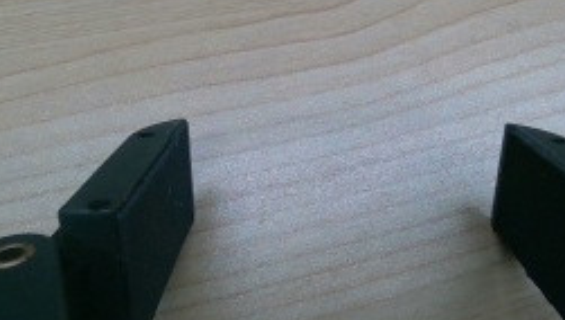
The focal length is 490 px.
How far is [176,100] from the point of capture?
0.405ft

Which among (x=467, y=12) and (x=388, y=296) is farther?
(x=467, y=12)

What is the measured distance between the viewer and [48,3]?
5.42 inches

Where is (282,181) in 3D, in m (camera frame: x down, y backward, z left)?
(0.005, -0.114, 0.000)

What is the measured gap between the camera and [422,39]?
13.0 cm

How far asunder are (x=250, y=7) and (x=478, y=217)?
0.081 meters

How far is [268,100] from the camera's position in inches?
4.84

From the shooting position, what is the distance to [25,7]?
13.7 centimetres

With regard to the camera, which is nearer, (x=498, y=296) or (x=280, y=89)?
(x=498, y=296)

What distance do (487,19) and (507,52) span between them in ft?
0.040

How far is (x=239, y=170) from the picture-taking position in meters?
0.115

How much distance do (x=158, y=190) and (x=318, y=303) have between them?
0.146ft

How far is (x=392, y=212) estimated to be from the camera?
4.34 inches

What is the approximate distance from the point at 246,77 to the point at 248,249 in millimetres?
44

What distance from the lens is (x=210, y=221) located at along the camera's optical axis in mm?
110

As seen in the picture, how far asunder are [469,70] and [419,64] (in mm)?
13

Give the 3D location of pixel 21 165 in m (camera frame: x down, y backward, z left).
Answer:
(0.001, -0.117, 0.061)

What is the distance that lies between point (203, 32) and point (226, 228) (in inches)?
2.19

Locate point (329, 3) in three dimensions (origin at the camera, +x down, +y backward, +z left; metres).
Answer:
(-0.045, -0.136, -0.014)

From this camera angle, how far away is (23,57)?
13.0 centimetres
